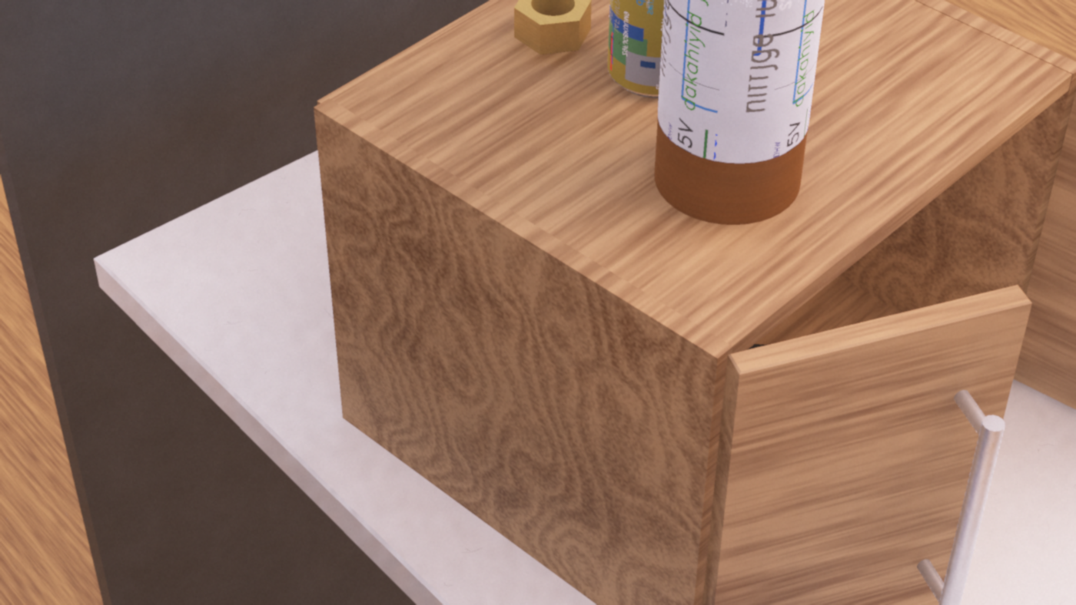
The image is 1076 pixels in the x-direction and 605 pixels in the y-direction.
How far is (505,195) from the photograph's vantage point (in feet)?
3.205

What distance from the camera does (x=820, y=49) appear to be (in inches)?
42.25

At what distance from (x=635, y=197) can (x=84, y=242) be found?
587 mm

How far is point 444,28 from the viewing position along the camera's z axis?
1.086 meters

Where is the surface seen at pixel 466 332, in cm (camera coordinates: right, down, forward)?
(-3.9, 1.7, 103.7)

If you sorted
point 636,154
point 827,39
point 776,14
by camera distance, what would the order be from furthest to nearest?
1. point 827,39
2. point 636,154
3. point 776,14

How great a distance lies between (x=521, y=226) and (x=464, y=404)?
0.158 meters

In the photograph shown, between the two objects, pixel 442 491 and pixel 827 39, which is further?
pixel 442 491

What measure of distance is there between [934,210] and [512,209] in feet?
1.110

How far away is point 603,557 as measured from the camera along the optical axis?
3.462 ft

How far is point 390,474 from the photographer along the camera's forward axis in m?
1.160

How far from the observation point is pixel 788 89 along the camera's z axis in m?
0.911

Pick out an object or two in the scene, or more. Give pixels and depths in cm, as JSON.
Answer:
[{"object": "nut", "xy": [552, 24], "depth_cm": 105.6}]

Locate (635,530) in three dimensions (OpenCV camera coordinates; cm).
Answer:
(5.2, 12.2, 101.8)

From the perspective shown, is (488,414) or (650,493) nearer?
(650,493)

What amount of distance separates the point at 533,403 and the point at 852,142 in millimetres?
220

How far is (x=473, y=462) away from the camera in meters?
1.106

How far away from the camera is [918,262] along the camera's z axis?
3.996 ft
